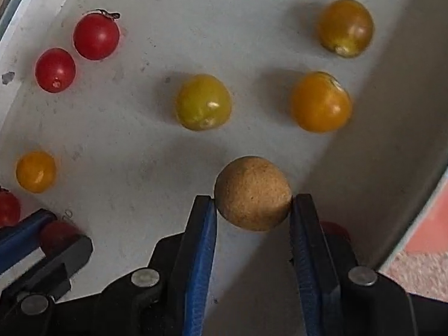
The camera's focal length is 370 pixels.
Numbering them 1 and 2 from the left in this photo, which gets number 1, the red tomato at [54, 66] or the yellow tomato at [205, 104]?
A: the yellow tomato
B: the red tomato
B: the red tomato
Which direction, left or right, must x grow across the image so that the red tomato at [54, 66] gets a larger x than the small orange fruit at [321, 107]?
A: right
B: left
B: left
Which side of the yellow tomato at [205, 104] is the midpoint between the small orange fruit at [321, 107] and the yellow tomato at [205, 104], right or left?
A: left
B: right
B: right
